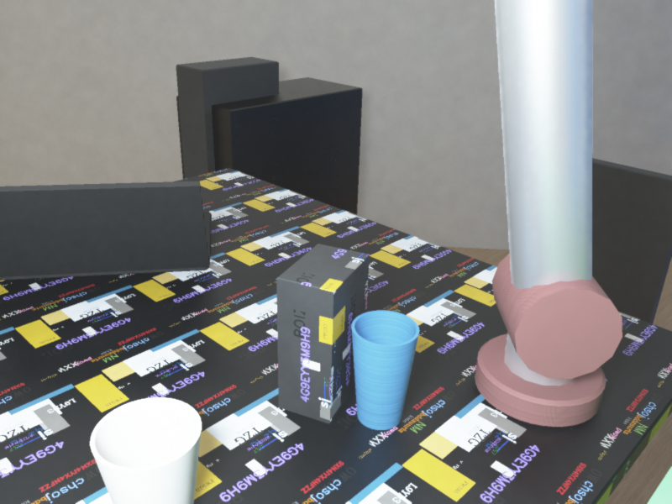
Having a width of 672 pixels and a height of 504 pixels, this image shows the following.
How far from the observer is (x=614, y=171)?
6.921ft

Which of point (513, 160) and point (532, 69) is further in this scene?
point (513, 160)

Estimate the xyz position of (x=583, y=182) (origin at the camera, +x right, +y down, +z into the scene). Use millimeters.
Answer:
(233, -65, 587)

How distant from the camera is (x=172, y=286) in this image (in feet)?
3.064

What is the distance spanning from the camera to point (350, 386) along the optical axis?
0.704 metres

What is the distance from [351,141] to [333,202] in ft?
0.812

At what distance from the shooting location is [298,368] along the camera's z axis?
651 millimetres

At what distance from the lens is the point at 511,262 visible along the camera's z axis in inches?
25.97

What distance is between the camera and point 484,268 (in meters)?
1.016

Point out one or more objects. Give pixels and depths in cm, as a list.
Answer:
- box (319, 329): 62.0 cm
- cup (382, 365): 61.3 cm
- laptop (102, 229): 86.0 cm

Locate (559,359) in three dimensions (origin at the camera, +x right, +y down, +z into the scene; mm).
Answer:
(231, 110, 642)

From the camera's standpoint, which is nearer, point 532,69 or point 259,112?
point 532,69

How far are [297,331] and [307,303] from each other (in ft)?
0.119

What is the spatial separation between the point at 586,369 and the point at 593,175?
5.543 ft

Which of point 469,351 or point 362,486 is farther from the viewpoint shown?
point 469,351

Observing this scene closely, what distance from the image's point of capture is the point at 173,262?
3.133ft

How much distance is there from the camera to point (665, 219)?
2039 mm

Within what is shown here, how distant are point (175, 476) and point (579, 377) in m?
0.447
